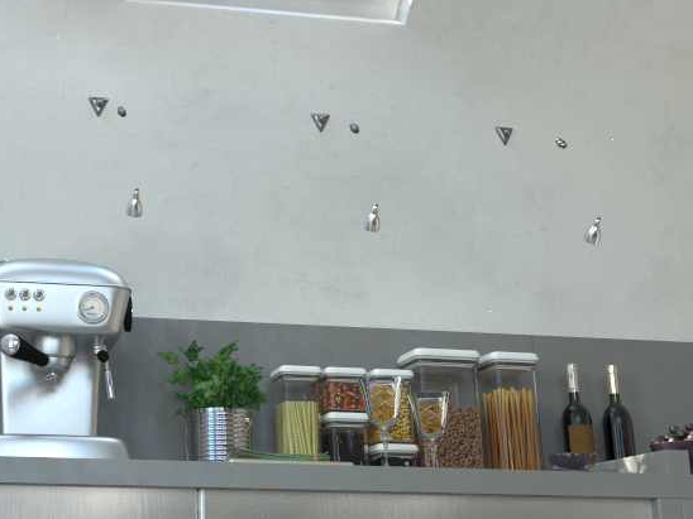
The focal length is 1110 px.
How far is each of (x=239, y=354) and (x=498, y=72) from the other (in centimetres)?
115

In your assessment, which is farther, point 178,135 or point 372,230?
point 178,135

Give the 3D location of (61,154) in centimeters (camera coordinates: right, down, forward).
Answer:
(-72, -28, 279)

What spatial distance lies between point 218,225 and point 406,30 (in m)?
0.82

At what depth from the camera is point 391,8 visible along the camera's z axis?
3.32m

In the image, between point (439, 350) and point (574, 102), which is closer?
point (439, 350)

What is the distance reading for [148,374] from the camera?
106 inches

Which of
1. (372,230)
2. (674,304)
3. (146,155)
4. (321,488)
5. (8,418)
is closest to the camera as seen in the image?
(321,488)

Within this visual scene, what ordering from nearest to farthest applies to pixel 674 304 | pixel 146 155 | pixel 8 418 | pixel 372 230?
pixel 8 418, pixel 372 230, pixel 146 155, pixel 674 304

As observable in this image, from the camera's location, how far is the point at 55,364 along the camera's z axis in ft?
7.56

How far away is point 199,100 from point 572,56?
112 cm

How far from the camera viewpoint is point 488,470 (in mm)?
2320

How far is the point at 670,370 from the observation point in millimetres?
3212

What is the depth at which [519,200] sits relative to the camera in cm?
322

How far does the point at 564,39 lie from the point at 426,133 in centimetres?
54

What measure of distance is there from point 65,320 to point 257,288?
27.3 inches

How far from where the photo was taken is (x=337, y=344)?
2.90 metres

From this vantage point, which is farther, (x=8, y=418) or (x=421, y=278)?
(x=421, y=278)

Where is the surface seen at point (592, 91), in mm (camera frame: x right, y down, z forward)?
(679, -469, 3410)

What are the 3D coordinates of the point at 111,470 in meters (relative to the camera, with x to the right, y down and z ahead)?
(-0.44, 0.40, 2.05)

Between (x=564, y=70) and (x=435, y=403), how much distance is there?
1.29m

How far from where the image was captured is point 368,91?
3.16 m

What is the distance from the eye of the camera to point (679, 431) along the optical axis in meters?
2.59
